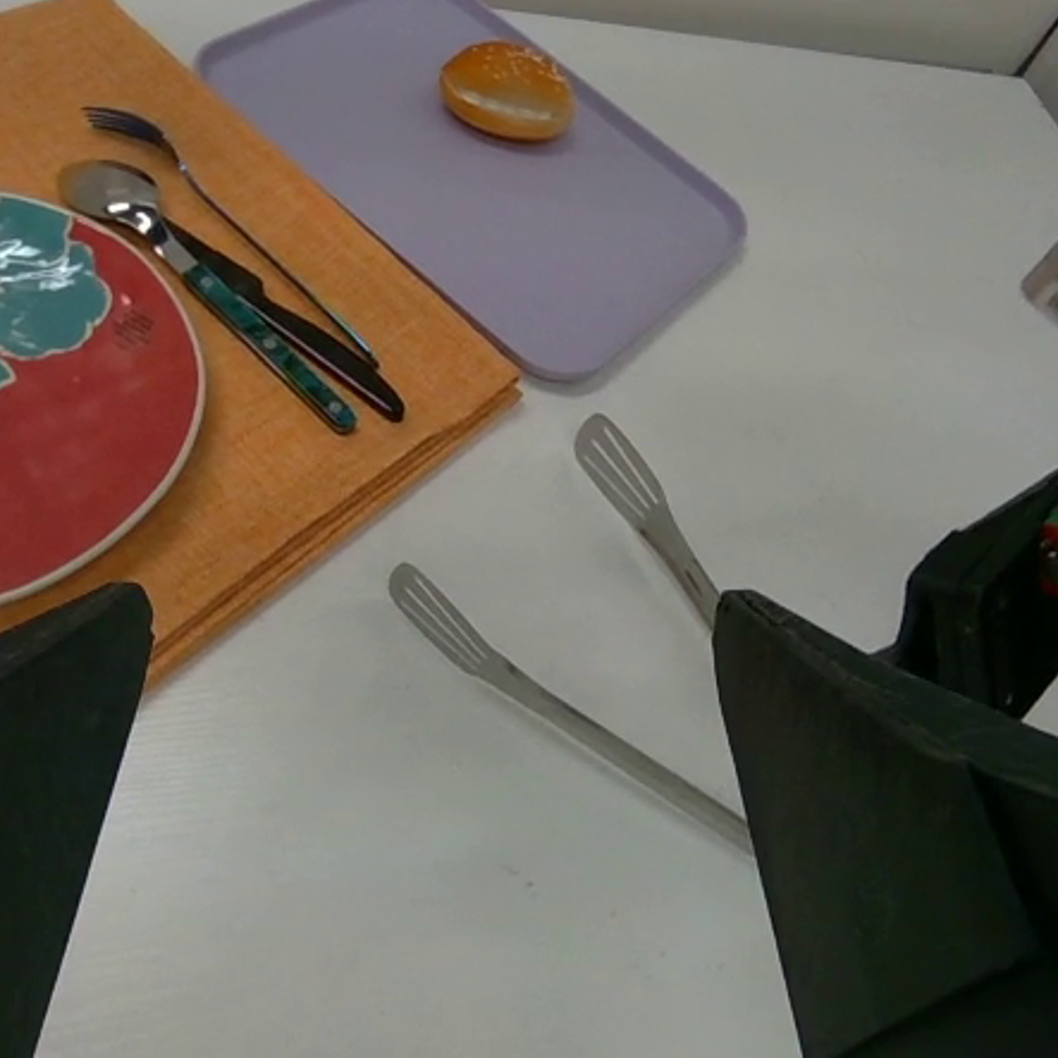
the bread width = 8 centimetres
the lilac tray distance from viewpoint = 55 centimetres
